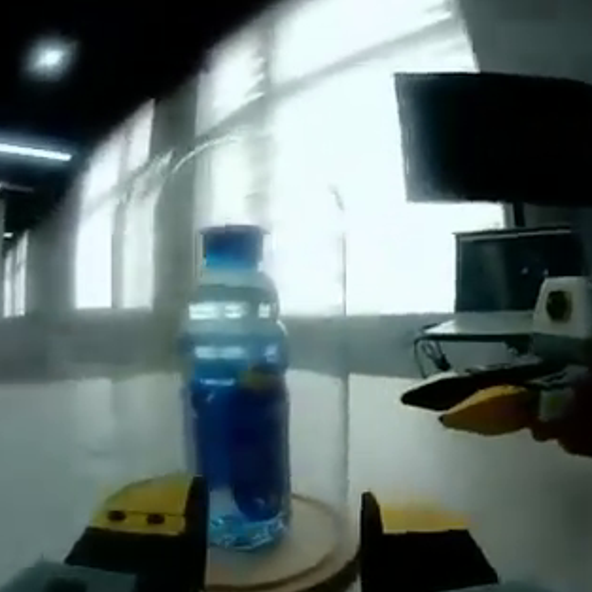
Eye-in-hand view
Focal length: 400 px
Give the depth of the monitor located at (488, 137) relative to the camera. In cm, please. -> 88.8 cm
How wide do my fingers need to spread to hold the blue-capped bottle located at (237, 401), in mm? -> 60 mm
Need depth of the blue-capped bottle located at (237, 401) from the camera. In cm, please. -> 22.8 cm
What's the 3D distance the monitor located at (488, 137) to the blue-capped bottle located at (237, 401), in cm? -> 98.7 cm
